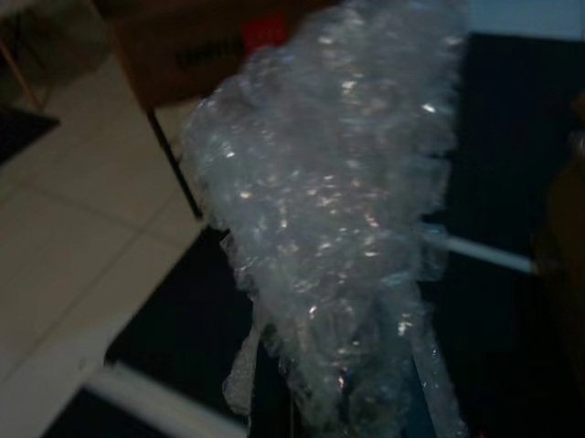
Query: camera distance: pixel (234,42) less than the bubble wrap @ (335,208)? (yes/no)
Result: No.
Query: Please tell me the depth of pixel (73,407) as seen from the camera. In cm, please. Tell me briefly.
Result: The camera sees pixel (73,407) at a depth of 76 cm.
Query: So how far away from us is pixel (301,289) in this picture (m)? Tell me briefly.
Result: From the viewpoint of this photo, pixel (301,289) is 0.07 m away.
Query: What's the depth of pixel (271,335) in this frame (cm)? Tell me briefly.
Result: Pixel (271,335) appears at a camera distance of 7 cm.
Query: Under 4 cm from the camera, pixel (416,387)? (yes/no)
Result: No.
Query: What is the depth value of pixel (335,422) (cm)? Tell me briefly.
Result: Seen from the camera, pixel (335,422) lies at a depth of 7 cm.
